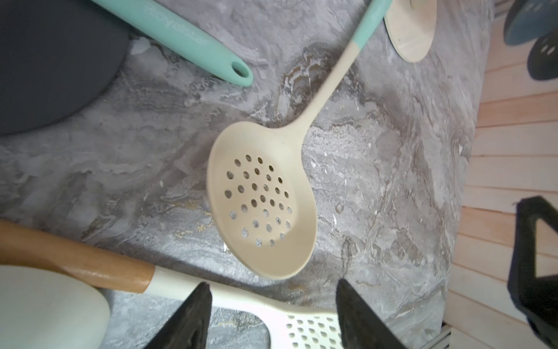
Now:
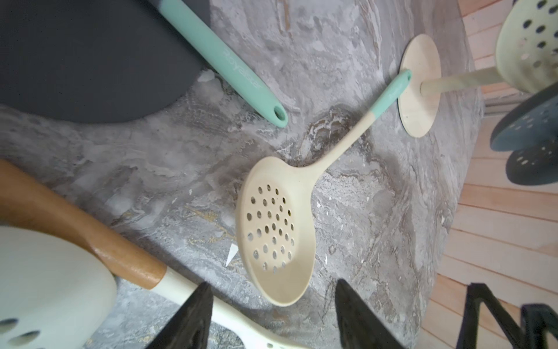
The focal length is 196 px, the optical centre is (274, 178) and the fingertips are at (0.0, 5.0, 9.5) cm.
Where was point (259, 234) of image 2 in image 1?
[245, 210]
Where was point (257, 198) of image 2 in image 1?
[234, 172]
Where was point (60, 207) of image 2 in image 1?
[8, 234]
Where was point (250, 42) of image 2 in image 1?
out of view
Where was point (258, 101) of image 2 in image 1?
[208, 59]
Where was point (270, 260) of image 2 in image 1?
[264, 235]
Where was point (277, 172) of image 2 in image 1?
[254, 139]
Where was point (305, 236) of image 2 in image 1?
[303, 201]
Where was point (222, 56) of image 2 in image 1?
[147, 13]
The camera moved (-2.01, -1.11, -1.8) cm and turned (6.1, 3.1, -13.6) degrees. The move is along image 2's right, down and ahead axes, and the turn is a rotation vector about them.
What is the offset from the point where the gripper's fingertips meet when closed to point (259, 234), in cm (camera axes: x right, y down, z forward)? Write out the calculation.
Same point in image 1: (245, 210)
Lens distortion: small
Without the rotation = (245, 210) rotated by (-6.1, -3.1, 13.6) degrees = (224, 223)
Parallax in x = 224 - 259 = -35 px
Pixels from centre = 224 - 274 = -50 px
Depth = (focal length * move right - pixels from centre * move ahead) / parallax = (196 * (-2.01) - (-50) * (-1.8)) / (-35) = (-393.96 - 90) / (-35) = -483.96 / (-35) = 13.8 cm
Right of the camera ~ -1.0 cm
Down from the camera ~ 3.7 cm
From the fingertips = (right, down, depth) - fingertips = (-1.0, 3.7, 13.8) - (0.0, 5.0, 9.5) = (-1.0, -1.3, 4.3) cm
Would the fingertips close on that exact spot? no
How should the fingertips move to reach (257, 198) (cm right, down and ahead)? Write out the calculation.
Same point in image 1: (234, 172)
Lens distortion: small
Without the rotation = (234, 172) rotated by (-6.1, -3.1, 13.6) degrees = (223, 182)
Parallax in x = 223 - 257 = -34 px
Pixels from centre = 223 - 274 = -51 px
Depth = (focal length * move right - pixels from centre * move ahead) / parallax = (196 * (-2.01) - (-51) * (-1.8)) / (-34) = (-393.96 - 91.8) / (-34) = -485.76 / (-34) = 14.3 cm
Right of the camera = (x - centre x) * depth / focal length = (257 - 274) * 14.3 / 196 = -1.2 cm
Down from the camera = (y - centre y) * depth / focal length = (198 - 178) * 14.3 / 196 = 1.5 cm
From the fingertips = (right, down, depth) - fingertips = (-1.2, 1.5, 14.3) - (0.0, 5.0, 9.5) = (-1.2, -3.5, 4.8) cm
Would the fingertips close on that exact spot? no
